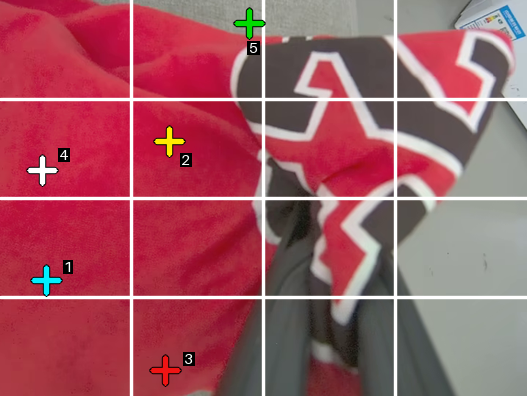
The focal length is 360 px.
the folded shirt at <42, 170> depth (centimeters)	13.4
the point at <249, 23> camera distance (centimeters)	18.4
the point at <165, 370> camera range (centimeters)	14.9
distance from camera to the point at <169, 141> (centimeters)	13.7
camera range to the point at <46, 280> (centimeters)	13.9
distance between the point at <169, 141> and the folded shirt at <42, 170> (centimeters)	4.2
